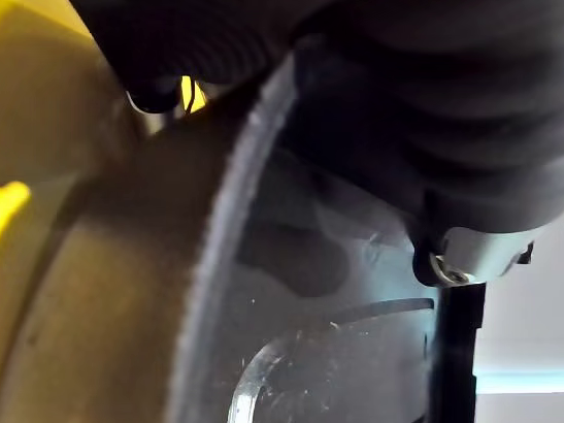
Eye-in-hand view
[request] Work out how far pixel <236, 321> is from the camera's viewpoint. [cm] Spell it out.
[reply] eight centimetres
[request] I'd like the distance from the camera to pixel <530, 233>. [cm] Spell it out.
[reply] seven centimetres
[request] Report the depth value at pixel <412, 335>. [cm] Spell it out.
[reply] fifteen centimetres
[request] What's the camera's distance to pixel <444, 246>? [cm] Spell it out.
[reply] nine centimetres
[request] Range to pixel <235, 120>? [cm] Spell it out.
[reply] seven centimetres
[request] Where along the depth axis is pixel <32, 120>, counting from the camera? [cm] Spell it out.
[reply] ten centimetres
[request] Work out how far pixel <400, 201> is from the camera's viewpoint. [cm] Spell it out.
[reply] nine centimetres
